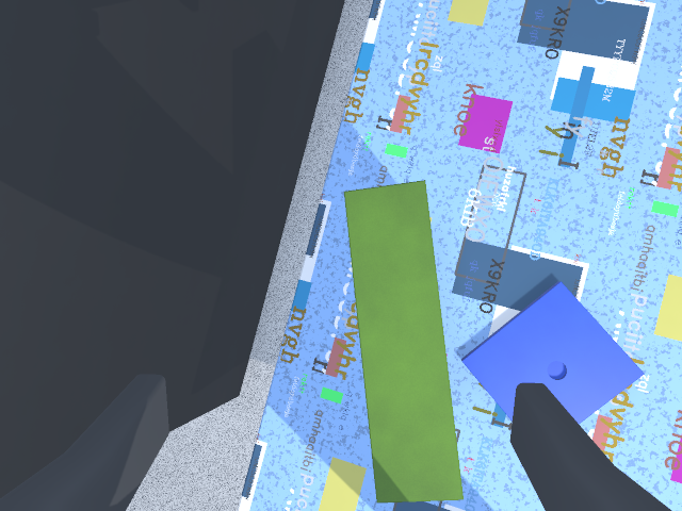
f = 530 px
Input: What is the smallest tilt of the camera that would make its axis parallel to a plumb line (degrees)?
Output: 11
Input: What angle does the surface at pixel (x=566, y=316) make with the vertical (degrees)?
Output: 90
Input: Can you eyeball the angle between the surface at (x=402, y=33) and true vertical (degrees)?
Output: 90
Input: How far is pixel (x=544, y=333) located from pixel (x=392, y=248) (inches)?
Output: 10.9
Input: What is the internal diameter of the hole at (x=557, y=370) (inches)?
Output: 0.7
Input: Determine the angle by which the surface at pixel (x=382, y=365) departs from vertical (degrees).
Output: 90
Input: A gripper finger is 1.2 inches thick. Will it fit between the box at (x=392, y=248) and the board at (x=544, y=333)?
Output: Nope.
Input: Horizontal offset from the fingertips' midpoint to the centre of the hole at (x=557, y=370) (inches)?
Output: 5.8
